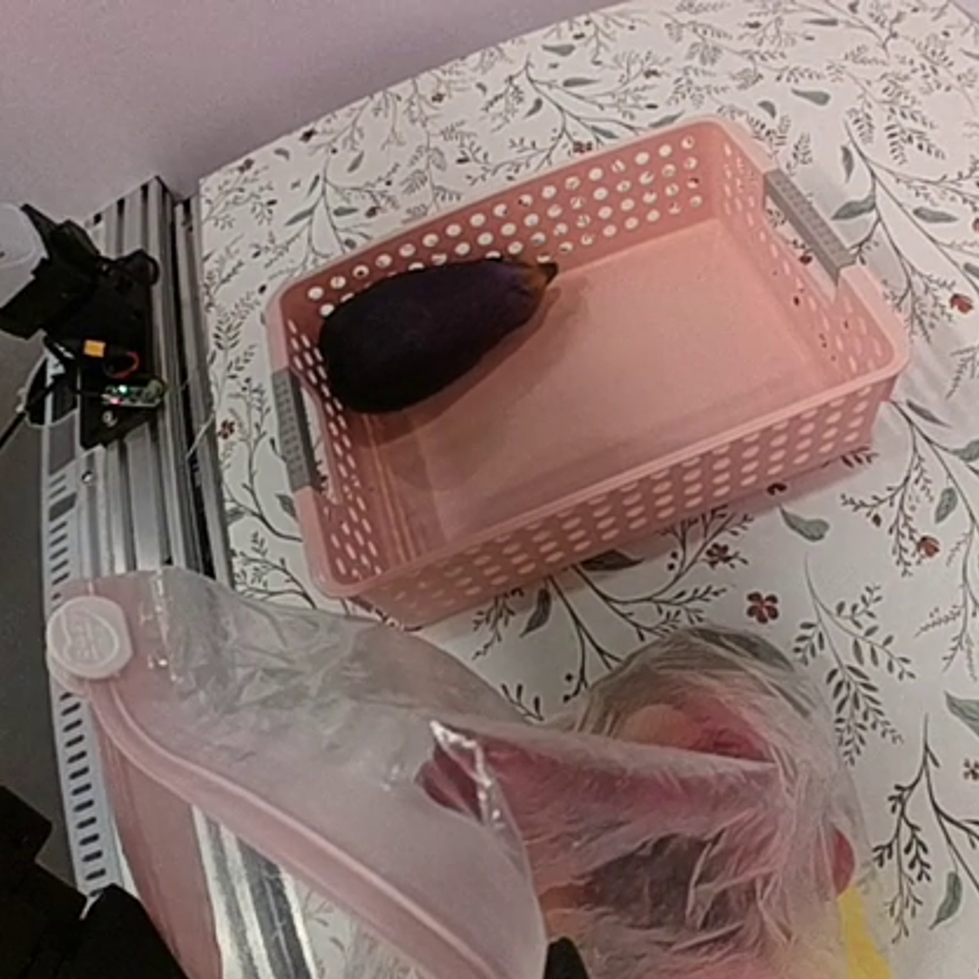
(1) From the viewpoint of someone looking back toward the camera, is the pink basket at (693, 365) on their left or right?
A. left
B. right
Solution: A
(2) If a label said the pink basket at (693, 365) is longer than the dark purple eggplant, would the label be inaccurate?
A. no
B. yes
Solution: A
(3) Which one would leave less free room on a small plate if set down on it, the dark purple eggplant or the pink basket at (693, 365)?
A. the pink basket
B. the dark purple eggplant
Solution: A
